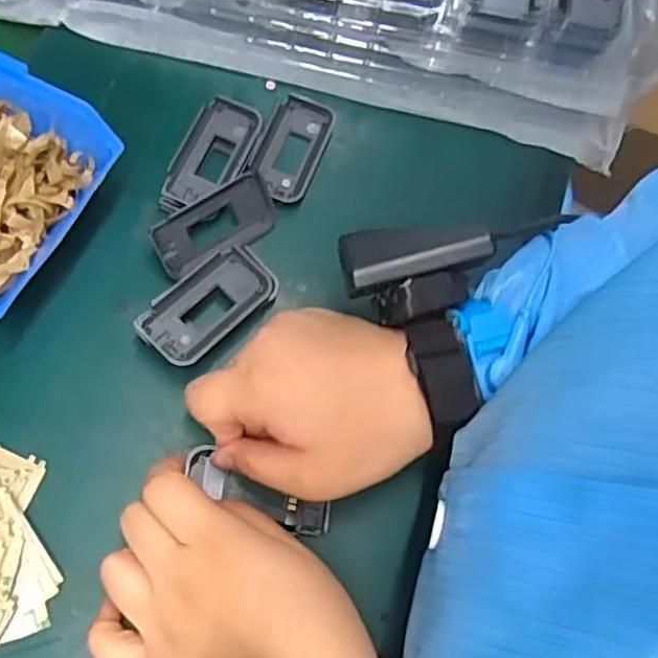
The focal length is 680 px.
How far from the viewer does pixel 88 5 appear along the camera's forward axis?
42.9 centimetres

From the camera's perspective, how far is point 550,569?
223mm

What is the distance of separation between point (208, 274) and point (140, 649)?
191mm

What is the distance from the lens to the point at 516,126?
1.535 ft

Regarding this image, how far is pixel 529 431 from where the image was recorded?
256 millimetres

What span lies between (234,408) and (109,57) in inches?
10.82

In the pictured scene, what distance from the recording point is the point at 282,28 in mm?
430

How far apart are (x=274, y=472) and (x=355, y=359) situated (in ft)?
0.216

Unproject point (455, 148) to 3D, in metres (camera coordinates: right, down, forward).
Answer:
(0.079, -0.120, 0.464)

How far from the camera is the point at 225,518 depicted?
300 mm

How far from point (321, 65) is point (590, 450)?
1.045 ft

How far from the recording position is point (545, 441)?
0.810 feet

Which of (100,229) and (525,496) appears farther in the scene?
(100,229)

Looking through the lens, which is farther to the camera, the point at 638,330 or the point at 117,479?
the point at 117,479

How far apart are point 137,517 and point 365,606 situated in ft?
0.416

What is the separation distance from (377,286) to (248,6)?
0.219 m

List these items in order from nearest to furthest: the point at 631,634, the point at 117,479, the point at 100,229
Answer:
the point at 631,634, the point at 117,479, the point at 100,229

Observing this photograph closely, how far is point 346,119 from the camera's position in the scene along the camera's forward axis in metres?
0.458

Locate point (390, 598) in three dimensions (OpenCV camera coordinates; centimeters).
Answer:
(2.8, 13.7, 35.1)

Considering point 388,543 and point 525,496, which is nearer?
point 525,496

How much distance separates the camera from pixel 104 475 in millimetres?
346

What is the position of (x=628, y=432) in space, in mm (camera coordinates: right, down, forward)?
(92, 33, 230)

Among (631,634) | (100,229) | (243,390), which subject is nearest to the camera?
(631,634)
